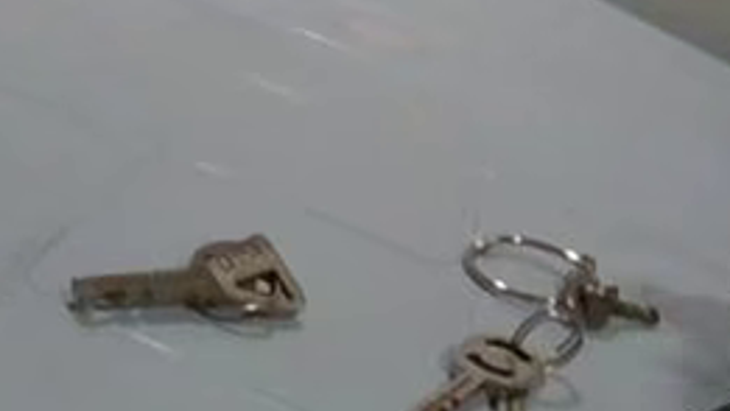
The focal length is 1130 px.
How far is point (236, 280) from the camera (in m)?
0.286
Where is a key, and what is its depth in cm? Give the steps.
Position in the image: (239, 280)
Opposite edges: (76, 276), (295, 276)
Span in pixels = 295 - 76 = 219 px
True span ≈ 5.8 cm
Distance from the camera = focal length * true span / span in pixels = 1130 * 5.8 / 219 = 29.9 cm
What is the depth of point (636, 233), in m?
0.415
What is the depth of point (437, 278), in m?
0.333
